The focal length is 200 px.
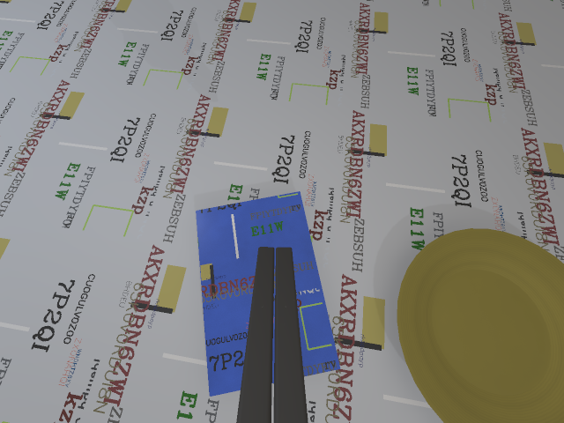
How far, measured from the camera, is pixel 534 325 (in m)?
0.201

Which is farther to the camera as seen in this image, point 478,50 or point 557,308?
point 478,50

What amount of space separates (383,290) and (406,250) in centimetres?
5.3

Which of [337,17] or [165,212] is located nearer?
[165,212]

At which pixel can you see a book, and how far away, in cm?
[234,278], 21.1 cm

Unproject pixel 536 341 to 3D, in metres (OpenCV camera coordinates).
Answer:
(0.254, 0.130, 0.198)

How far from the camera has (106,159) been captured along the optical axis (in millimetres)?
268

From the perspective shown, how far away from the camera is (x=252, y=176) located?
0.257m

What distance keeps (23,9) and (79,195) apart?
1.337ft

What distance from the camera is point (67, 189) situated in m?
0.258

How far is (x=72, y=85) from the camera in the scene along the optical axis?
0.305m

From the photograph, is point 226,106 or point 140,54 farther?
point 140,54

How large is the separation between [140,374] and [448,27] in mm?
630

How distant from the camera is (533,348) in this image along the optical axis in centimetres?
19.6

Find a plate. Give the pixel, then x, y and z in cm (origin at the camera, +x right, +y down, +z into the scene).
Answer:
[486,328], at (20.8, 11.9, 20.2)

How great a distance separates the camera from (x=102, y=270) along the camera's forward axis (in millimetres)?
229

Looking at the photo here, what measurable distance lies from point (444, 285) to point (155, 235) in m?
0.332

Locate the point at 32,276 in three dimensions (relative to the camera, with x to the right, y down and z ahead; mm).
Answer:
(-289, 75, 230)

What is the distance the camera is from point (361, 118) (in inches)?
10.90
